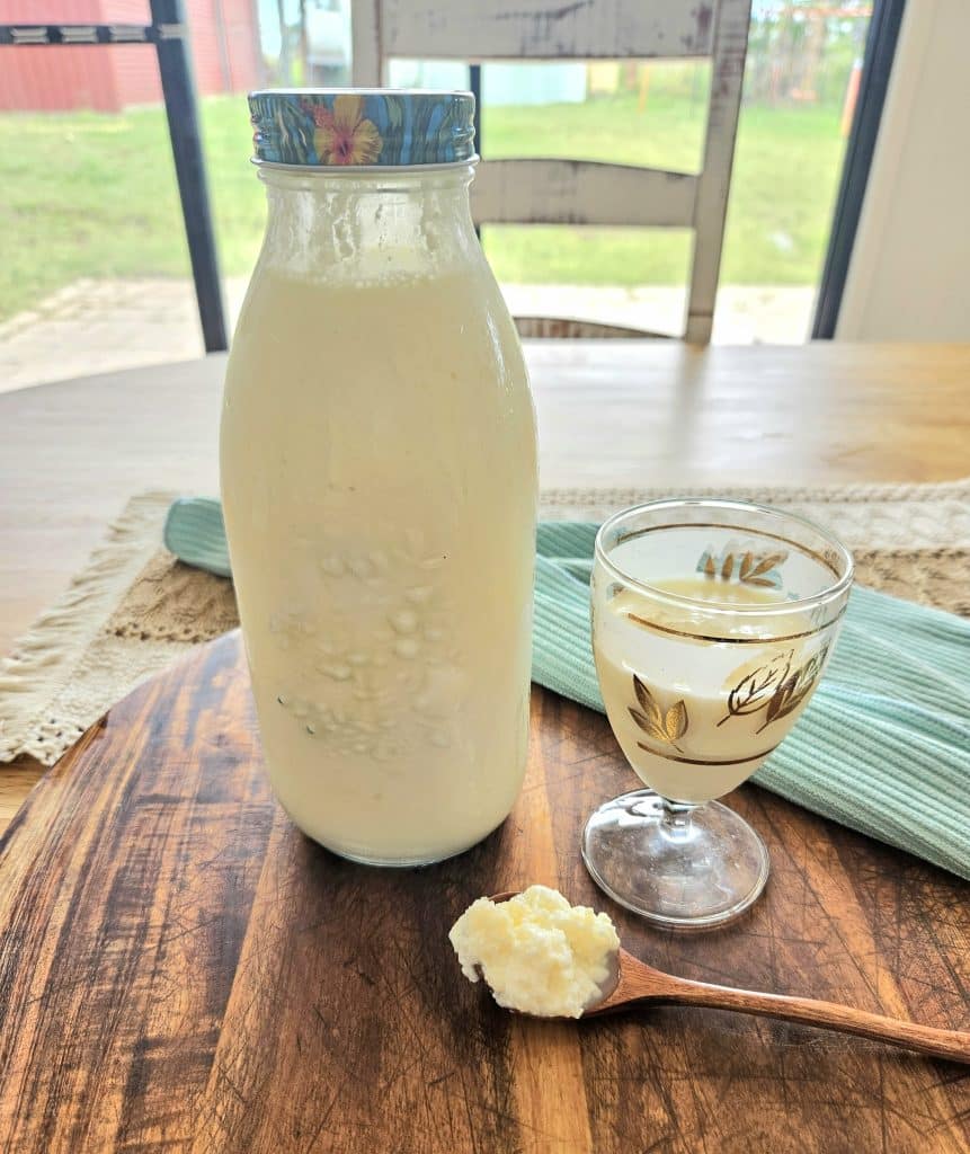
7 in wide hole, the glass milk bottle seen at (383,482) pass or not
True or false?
True.
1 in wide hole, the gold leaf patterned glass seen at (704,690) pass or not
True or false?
False.
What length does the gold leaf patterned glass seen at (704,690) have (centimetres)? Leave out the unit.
12.2
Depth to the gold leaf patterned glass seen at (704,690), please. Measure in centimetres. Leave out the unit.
37.9
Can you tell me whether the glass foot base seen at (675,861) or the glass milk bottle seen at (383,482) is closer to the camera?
glass milk bottle
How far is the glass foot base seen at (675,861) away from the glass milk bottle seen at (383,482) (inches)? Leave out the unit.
5.9
